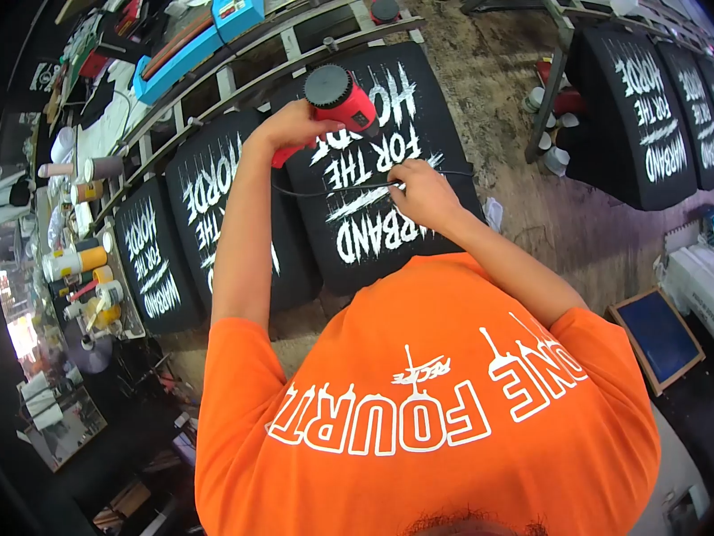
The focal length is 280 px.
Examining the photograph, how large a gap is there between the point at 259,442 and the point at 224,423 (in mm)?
47

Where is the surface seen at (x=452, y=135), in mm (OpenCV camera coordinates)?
(211, -293, 536)

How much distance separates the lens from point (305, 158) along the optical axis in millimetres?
616

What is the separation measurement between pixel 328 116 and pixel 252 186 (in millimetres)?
161

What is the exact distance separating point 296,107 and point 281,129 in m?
0.048

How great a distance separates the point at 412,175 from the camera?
38.1 centimetres

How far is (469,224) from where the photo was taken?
1.199ft

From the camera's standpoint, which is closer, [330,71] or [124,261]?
[330,71]

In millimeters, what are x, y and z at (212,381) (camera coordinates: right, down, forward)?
(-151, 118, 241)

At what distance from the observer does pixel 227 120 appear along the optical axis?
642 millimetres

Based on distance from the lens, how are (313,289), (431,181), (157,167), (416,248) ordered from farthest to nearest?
1. (157,167)
2. (313,289)
3. (416,248)
4. (431,181)

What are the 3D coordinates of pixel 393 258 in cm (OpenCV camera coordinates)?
(8.3, -2.3, 63.2)

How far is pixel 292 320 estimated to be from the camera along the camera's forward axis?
1737 millimetres

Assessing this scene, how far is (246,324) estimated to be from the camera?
0.299m

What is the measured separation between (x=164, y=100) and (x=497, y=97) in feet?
4.845

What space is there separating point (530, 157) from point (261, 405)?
148.7 cm

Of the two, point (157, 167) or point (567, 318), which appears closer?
point (567, 318)

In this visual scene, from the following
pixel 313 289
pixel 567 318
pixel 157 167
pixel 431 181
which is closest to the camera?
pixel 567 318

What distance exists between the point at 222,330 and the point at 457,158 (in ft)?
1.812

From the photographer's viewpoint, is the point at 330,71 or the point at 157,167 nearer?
the point at 330,71

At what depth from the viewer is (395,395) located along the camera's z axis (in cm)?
21.2

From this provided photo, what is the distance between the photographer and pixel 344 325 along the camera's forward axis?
34.0 cm

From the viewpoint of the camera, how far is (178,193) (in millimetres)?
724
